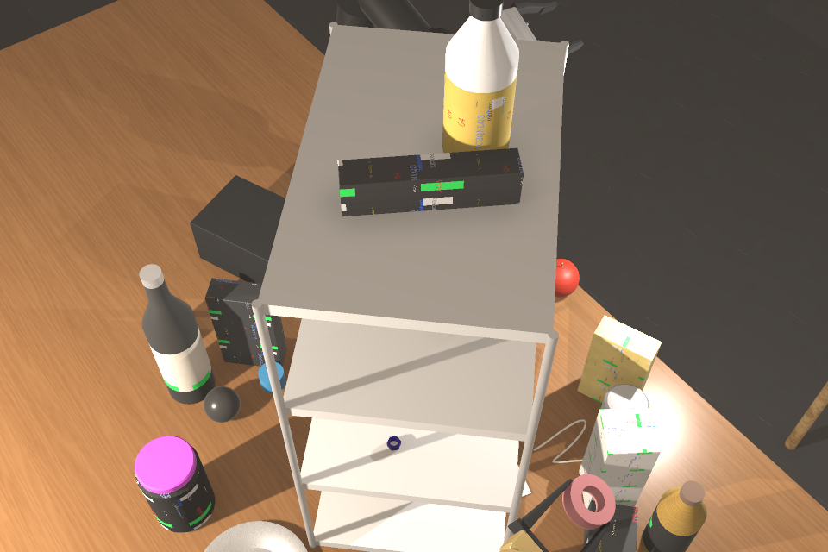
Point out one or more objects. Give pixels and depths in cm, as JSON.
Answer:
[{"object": "ball", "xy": [222, 404], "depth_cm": 143.3}]

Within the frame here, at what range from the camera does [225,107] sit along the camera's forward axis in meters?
1.907

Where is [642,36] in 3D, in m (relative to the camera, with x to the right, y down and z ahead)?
(0.819, -0.856, 3.320)

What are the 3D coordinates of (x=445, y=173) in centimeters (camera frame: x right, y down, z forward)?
(3.1, -9.9, 90.2)

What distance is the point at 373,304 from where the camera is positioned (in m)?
0.865

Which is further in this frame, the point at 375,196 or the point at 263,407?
the point at 263,407

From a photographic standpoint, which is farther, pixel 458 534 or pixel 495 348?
pixel 458 534

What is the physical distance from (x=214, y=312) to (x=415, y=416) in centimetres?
51.8

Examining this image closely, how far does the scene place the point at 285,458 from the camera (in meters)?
1.436

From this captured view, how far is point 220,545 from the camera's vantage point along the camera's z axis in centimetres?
134.0

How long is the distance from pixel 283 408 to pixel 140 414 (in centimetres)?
55.4

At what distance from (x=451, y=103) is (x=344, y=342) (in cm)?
32.4

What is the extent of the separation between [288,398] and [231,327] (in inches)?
17.62

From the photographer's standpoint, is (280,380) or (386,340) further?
(280,380)

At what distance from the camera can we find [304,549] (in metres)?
1.335

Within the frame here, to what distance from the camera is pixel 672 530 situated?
124.7 cm

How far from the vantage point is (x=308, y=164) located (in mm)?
972

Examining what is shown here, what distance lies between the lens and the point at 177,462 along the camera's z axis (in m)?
1.270
